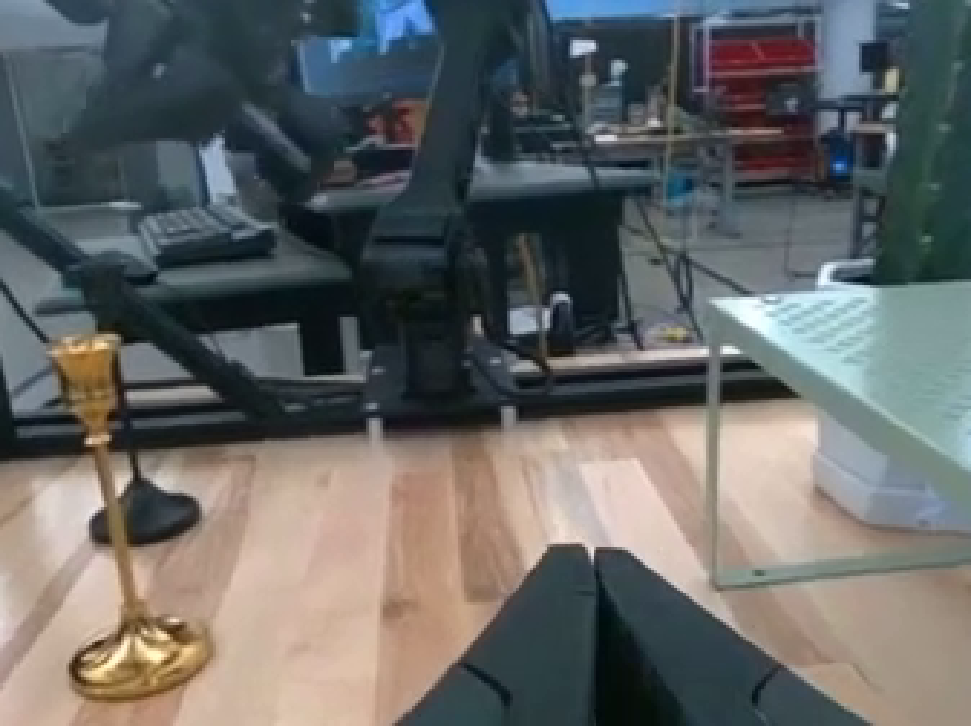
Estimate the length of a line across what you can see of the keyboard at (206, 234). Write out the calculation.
True span ≈ 17.2 cm
Endpoints: (143, 241), (272, 228)
Apparent span = √((272 − 143)² + (241 − 228)²) = 130 px
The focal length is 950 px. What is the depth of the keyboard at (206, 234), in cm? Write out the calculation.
Depth = focal length × true span ÷ apparent span = 950 × 17.2 ÷ 130 = 125.7 cm
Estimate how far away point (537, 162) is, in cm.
155.5
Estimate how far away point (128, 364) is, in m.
0.84
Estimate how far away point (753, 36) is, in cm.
427.0
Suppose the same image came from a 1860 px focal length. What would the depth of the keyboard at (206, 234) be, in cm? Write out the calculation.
Depth = focal length × true span ÷ apparent span = 1860 × 17.2 ÷ 130 = 246.1 cm
